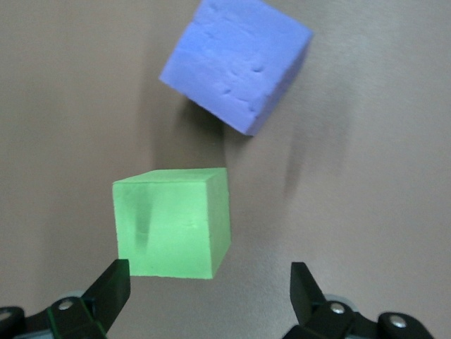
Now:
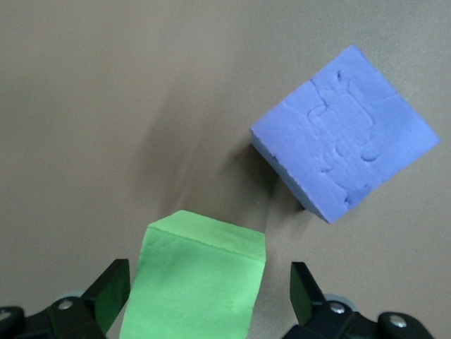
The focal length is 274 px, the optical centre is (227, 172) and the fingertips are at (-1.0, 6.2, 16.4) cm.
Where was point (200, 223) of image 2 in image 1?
[165, 173]
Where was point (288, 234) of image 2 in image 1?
[245, 163]
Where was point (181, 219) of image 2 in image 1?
[148, 174]
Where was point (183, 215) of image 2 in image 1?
[152, 172]
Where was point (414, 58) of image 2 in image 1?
out of view
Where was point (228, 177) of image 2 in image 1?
[183, 131]
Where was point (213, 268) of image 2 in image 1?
[169, 199]
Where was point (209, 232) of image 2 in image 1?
[169, 176]
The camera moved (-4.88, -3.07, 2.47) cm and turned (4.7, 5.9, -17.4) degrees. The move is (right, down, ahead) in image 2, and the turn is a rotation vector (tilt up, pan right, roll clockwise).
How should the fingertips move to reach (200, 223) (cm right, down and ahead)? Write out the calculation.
Match in image 1: (165, 173)
Lens distortion: small
With the camera's turn undone = (165, 173) rotated by (-4.7, -5.9, 17.4) degrees = (134, 172)
Disparity in x = 134 - 200 = -66 px
Pixels from centre = 134 - 227 = -93 px
Depth = (focal length * move right - pixels from centre * move ahead) / disparity = (274 * (-4.88) - (-93) * 2.47) / (-66) = (-1337.12 - (-229.71)) / (-66) = -1107.41 / (-66) = 16.8 cm
Right of the camera = (x - centre x) * depth / focal length = (200 - 227) * 16.8 / 274 = -1.7 cm
Down from the camera = (y - centre y) * depth / focal length = (223 - 172) * 16.8 / 274 = 3.1 cm
Offset = (right, down, depth) - fingertips = (-1.7, 3.1, 16.8) - (-1.0, 6.2, 16.4) = (-0.7, -3.1, 0.4) cm
Would closing now pinch that exact spot? no
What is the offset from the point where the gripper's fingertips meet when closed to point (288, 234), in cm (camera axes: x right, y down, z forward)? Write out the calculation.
Match in image 1: (245, 163)
Lens distortion: small
With the camera's turn undone = (245, 163) rotated by (-4.7, -5.9, 17.4) degrees = (216, 187)
Disparity in x = 216 - 288 = -72 px
Pixels from centre = 216 - 227 = -11 px
Depth = (focal length * move right - pixels from centre * move ahead) / disparity = (274 * (-4.88) - (-11) * 2.47) / (-72) = (-1337.12 - (-27.17)) / (-72) = -1309.95 / (-72) = 18.2 cm
Right of the camera = (x - centre x) * depth / focal length = (288 - 227) * 18.2 / 274 = 4.1 cm
Down from the camera = (y - centre y) * depth / focal length = (234 - 172) * 18.2 / 274 = 4.1 cm
Offset = (right, down, depth) - fingertips = (4.1, 4.1, 18.2) - (-1.0, 6.2, 16.4) = (5.1, -2.1, 1.8) cm
Would closing now pinch that exact spot? no
